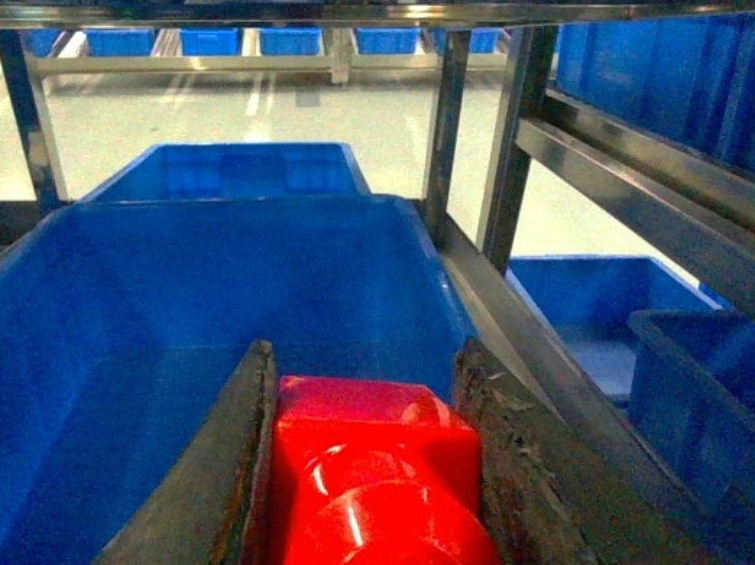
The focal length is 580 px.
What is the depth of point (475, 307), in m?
0.752
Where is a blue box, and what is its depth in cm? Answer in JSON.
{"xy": [207, 171], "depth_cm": 100.2}
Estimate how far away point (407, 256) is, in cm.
49.7
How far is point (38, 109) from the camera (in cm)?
91.1
